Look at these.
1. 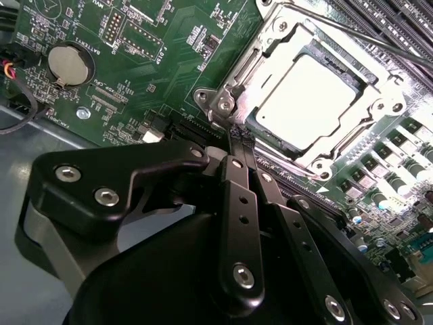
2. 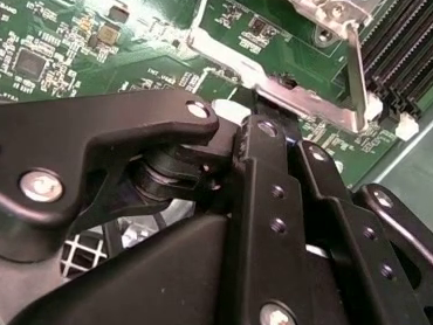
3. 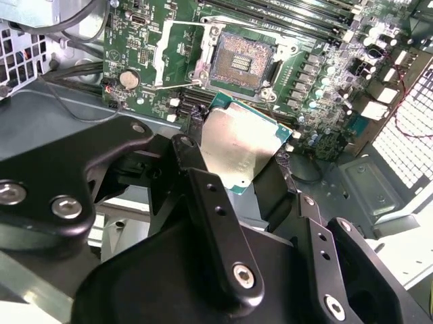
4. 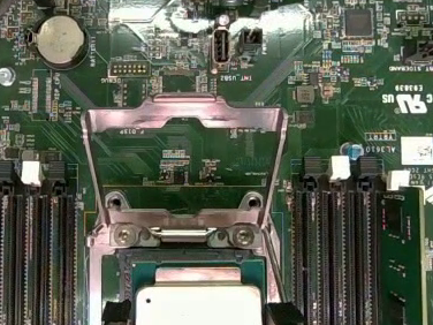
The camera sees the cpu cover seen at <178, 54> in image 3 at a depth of 281 mm.
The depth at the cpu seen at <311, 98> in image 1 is 140 mm.
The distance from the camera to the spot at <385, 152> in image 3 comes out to 275 mm.
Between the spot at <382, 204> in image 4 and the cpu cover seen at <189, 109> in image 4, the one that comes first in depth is the cpu cover seen at <189, 109> in image 4.
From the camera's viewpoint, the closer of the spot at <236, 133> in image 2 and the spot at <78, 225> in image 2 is the spot at <78, 225> in image 2.
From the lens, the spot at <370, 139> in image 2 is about 218 mm away.
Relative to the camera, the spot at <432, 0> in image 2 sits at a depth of 176 mm.
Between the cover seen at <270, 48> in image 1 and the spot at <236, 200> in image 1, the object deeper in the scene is the cover seen at <270, 48> in image 1.
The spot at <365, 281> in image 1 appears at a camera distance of 82 mm.
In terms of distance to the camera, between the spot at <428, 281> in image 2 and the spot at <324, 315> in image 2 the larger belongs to the spot at <428, 281> in image 2.
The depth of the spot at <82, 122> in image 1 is 158 mm.
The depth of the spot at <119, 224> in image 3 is 430 mm.
